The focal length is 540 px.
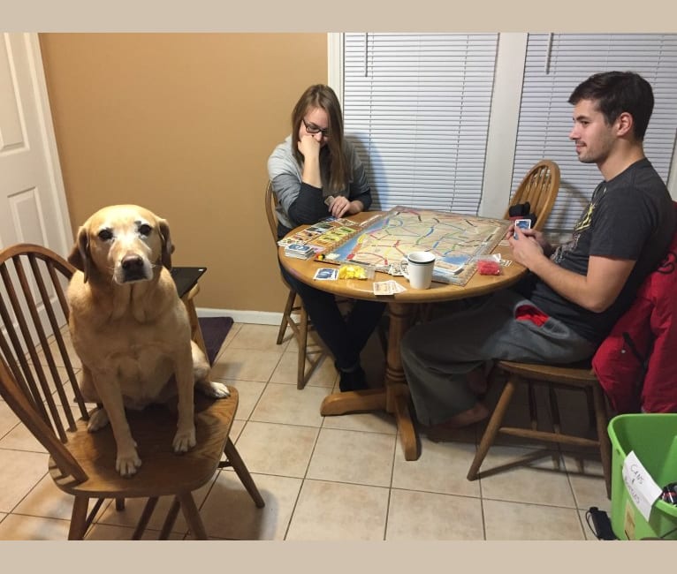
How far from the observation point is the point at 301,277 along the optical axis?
177cm

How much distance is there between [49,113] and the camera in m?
2.79

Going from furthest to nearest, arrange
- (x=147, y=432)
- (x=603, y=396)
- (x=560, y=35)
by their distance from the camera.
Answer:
1. (x=560, y=35)
2. (x=603, y=396)
3. (x=147, y=432)

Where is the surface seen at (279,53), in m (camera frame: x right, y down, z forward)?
(-0.28, -1.10, 2.52)

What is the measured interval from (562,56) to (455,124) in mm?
514

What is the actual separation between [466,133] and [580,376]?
4.22ft

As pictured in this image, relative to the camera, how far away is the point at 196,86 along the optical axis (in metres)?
2.65

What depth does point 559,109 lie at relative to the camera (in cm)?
238

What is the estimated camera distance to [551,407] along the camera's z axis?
2.07 m

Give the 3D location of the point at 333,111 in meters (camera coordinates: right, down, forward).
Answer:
(-0.02, -0.76, 2.32)

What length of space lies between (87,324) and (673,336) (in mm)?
1569

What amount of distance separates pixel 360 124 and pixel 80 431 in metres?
1.82

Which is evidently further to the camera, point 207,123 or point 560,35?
point 207,123

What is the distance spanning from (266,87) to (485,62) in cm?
102

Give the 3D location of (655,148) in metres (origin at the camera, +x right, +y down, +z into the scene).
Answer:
(1.40, -0.61, 2.37)

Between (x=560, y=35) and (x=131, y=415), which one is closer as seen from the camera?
(x=131, y=415)

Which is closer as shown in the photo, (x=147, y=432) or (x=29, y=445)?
(x=147, y=432)

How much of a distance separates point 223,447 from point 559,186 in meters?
1.88

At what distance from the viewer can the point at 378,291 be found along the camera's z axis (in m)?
1.63

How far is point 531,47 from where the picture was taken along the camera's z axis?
2314 mm

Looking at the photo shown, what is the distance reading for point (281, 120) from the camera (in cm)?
264

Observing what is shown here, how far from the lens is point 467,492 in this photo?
1867mm

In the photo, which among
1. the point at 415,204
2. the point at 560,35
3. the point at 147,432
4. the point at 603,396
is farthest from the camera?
the point at 415,204
